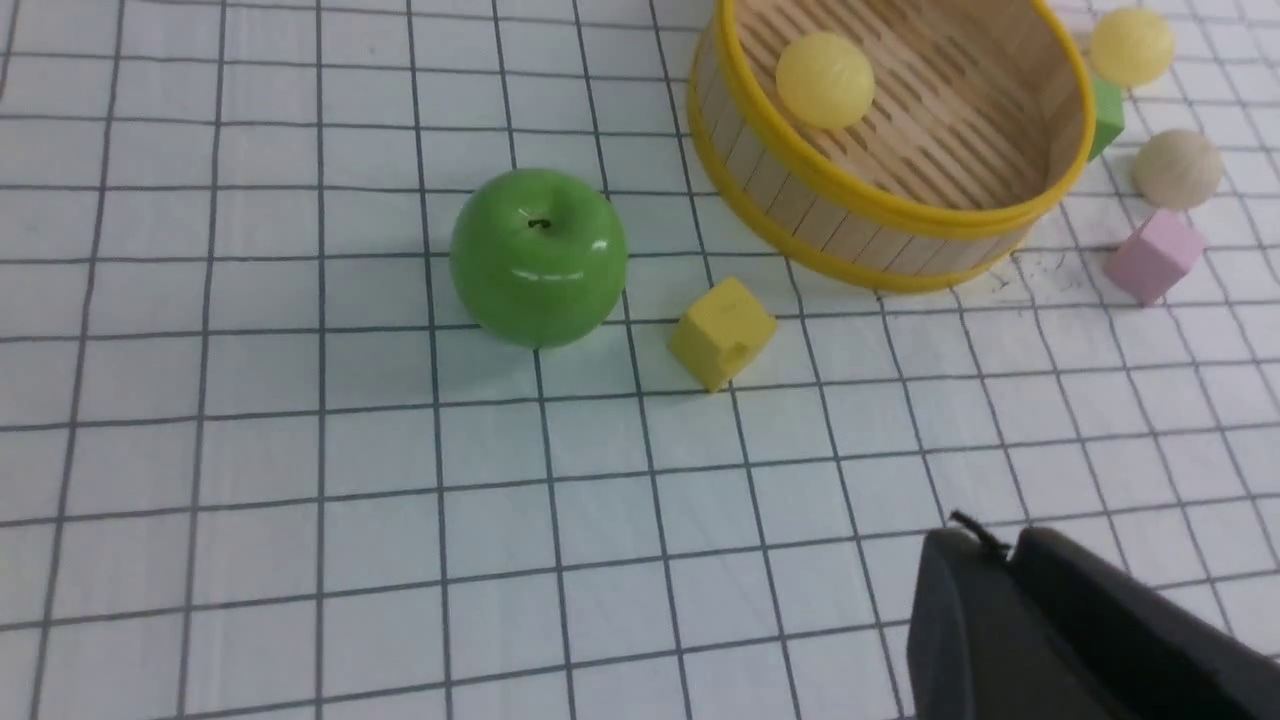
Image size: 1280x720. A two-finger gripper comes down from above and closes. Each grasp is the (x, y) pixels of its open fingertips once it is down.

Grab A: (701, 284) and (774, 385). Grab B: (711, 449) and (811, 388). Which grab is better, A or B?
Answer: A

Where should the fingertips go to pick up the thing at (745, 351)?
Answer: [[674, 297], [746, 405]]

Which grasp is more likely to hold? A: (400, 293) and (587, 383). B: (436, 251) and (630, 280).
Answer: B

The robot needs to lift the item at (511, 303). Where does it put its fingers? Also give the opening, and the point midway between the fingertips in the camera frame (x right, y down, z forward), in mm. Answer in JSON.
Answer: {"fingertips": [[441, 237], [630, 293]], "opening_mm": 90, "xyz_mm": [-50, -49, 417]}

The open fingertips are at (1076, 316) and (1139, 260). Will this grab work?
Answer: No

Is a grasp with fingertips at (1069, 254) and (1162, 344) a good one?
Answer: No

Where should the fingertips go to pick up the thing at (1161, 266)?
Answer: [[1106, 230], [1181, 294]]

